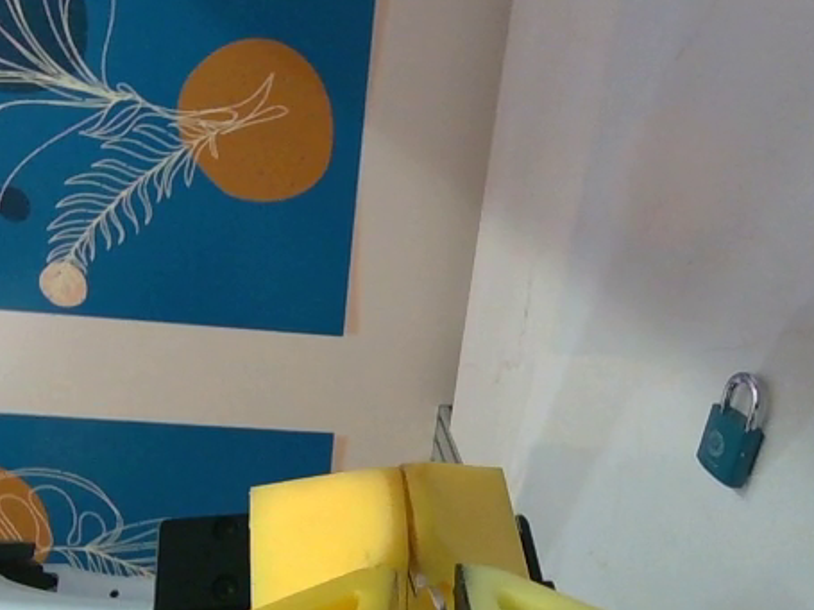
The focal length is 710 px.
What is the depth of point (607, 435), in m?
0.394
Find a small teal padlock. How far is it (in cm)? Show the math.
Pixel: (730, 442)
Endpoints: (717, 480), (754, 378)
Span in the image = sqrt((754 - 717)**2 + (480 - 378)**2) = 109 px
True span ~ 4.2 cm
Distance = focal length * true span / span in the image = 710 * 4.2 / 109 = 27.4 cm
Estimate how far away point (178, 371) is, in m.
0.792
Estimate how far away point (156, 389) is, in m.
0.796
